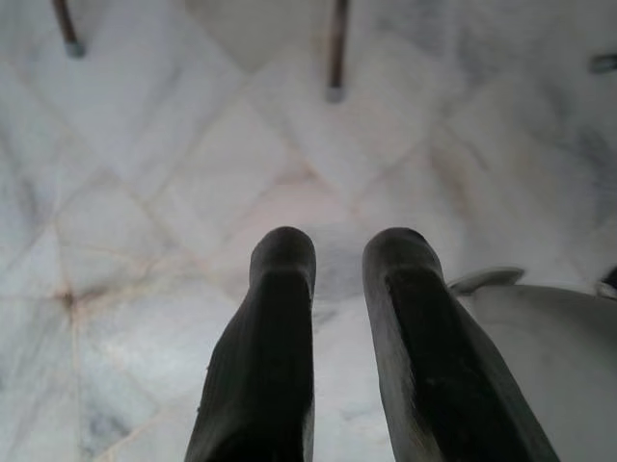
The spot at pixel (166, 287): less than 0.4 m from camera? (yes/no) No
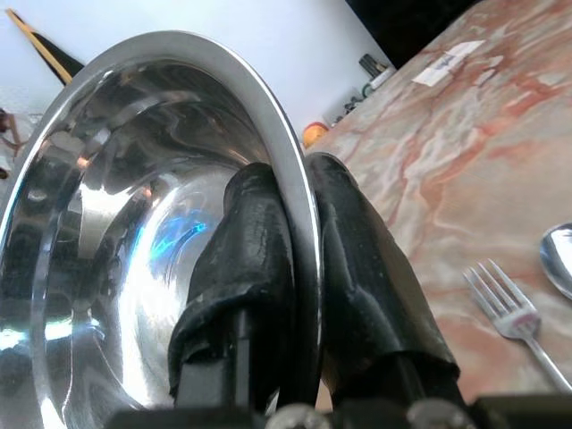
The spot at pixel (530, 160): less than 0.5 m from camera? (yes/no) Yes
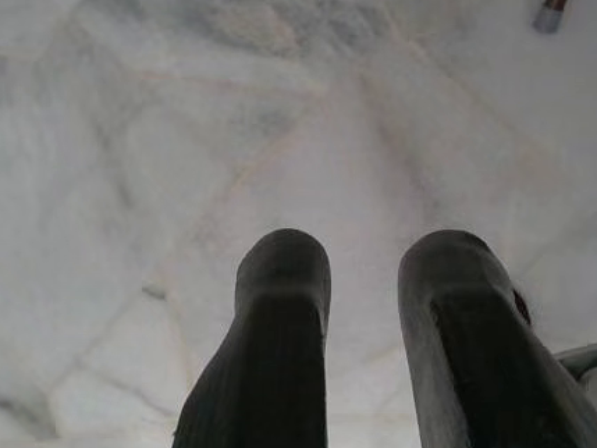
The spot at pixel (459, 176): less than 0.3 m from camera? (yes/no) No
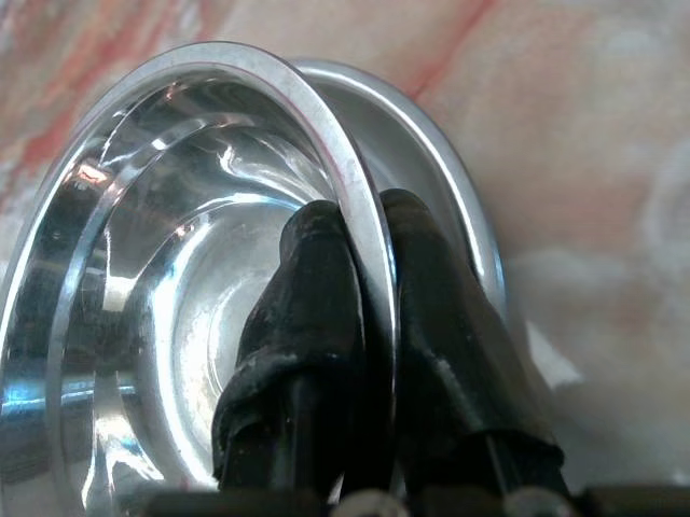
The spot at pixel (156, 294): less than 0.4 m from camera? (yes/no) Yes
